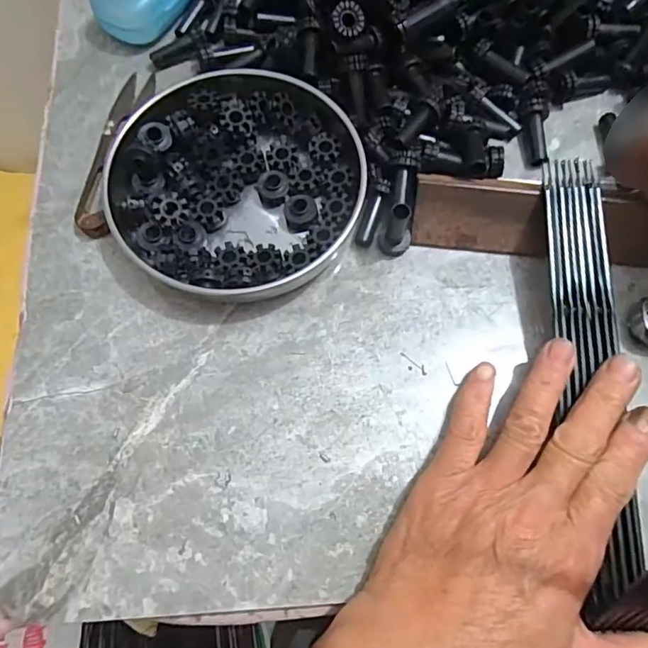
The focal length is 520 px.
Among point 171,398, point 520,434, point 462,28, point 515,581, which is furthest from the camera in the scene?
point 462,28

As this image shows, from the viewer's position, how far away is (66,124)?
333 mm

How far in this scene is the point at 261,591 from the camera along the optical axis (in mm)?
240

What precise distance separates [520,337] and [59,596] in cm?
25.8

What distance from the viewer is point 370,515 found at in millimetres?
251

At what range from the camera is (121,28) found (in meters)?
0.34

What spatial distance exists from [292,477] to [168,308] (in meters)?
0.11

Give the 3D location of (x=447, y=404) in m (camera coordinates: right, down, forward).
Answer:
(0.063, 0.041, 0.268)

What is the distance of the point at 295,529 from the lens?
0.25m

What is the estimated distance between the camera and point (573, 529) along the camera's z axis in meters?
0.21

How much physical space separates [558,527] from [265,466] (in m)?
0.13

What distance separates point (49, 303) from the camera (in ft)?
0.95

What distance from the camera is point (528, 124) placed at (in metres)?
0.32

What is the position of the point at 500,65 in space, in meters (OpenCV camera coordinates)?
(0.106, -0.155, 0.313)

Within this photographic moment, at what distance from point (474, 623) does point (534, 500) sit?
0.178 ft

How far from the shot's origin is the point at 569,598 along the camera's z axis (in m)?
0.20

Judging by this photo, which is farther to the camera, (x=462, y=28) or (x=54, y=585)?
(x=462, y=28)

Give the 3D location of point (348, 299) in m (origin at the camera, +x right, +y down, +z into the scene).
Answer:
(0.014, -0.014, 0.289)

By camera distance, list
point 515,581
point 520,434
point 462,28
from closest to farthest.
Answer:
point 515,581
point 520,434
point 462,28

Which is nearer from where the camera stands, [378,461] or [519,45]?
[378,461]

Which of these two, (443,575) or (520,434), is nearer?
(443,575)

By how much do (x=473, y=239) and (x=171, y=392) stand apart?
185 mm

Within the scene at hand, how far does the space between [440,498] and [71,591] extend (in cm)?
17.4
